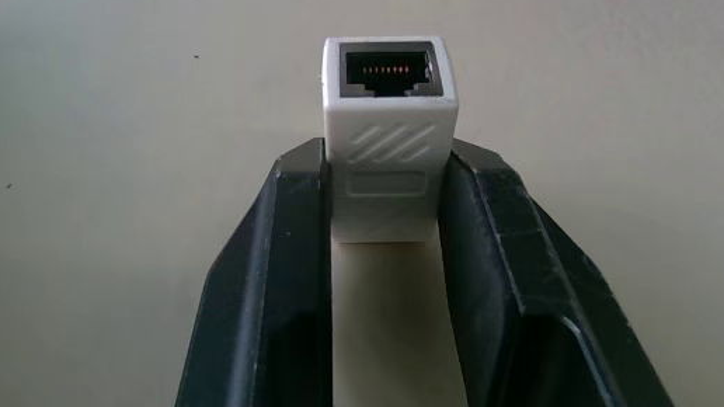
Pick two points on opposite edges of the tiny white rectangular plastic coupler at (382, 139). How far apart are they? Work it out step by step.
Actual size ≈ 2.0 cm
Edges: (326, 141), (454, 137)
Apparent size = √((454 − 326)² + (141 − 137)²) = 128 px
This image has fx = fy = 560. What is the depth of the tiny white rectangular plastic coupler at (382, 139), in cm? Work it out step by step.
Depth = focal length × actual size ÷ apparent size = 560 × 2.0 ÷ 128 = 8.8 cm
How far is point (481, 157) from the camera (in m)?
0.086
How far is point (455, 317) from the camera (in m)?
0.080
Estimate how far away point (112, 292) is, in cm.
10.0
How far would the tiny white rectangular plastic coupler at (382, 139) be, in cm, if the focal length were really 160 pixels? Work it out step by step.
Depth = focal length × actual size ÷ apparent size = 160 × 2.0 ÷ 128 = 2.5 cm
